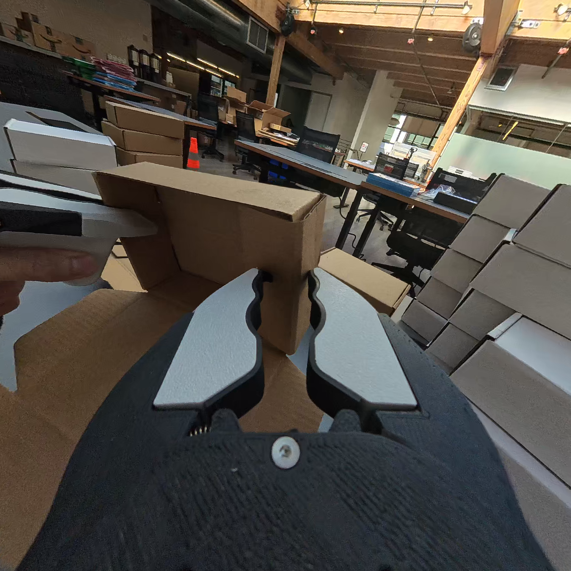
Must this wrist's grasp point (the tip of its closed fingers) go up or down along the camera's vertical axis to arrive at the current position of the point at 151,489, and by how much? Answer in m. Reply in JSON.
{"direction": "down", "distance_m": 0.046}

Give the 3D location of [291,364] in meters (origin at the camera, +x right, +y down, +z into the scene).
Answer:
(0.005, 0.058, 0.177)

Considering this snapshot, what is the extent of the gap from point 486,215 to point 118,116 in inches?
29.29

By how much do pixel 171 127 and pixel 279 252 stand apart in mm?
693

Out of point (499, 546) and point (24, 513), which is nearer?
point (499, 546)

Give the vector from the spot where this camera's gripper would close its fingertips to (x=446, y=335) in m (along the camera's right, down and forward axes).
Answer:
(0.204, 0.071, 0.159)

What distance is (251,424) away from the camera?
0.462ft

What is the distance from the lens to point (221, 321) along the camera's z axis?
0.090 meters

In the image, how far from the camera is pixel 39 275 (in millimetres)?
148

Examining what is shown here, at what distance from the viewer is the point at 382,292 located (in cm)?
36.7

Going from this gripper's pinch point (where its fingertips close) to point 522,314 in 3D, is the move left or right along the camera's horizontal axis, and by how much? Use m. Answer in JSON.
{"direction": "right", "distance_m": 0.229}

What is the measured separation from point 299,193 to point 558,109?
772.8 centimetres

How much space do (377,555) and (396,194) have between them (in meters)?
1.672

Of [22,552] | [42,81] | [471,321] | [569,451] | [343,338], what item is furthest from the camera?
[42,81]

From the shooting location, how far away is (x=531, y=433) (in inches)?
6.53

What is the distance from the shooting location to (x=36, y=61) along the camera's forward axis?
393.4cm

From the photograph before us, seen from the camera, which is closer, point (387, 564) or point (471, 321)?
point (387, 564)

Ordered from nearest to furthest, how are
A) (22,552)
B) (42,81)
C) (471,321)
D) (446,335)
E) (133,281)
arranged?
1. (22,552)
2. (471,321)
3. (446,335)
4. (133,281)
5. (42,81)

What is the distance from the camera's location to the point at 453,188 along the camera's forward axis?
1.770m

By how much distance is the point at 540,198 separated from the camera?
284mm

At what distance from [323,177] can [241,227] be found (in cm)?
174.3

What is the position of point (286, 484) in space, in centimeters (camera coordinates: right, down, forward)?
(0.0, 3.8, 4.5)

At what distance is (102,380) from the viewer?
0.160 metres

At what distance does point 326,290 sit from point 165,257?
0.574ft

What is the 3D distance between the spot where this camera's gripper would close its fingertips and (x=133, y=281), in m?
0.293

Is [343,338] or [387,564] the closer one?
[387,564]

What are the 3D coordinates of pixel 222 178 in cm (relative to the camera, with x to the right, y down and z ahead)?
(-3.9, -6.6, 14.8)
